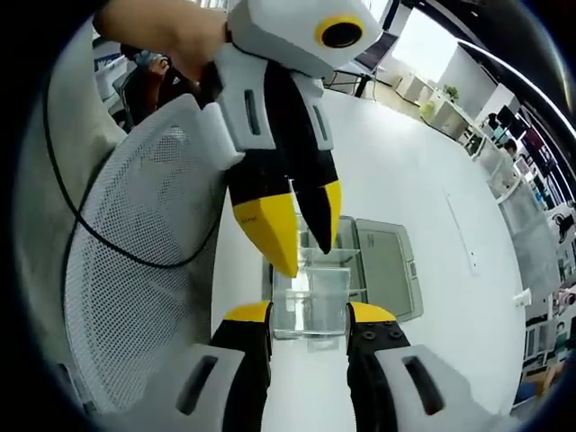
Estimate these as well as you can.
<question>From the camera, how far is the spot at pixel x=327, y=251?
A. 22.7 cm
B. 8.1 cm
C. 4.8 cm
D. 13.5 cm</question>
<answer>D</answer>
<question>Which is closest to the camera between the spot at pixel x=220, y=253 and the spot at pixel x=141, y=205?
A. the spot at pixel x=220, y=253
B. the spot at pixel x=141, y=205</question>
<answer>B</answer>
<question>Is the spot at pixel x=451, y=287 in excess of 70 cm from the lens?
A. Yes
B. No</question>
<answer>B</answer>
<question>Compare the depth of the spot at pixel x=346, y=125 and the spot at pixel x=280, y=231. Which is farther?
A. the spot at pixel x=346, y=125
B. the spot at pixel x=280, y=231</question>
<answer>A</answer>
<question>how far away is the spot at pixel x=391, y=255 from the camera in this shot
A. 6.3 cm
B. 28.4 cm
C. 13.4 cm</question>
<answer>B</answer>
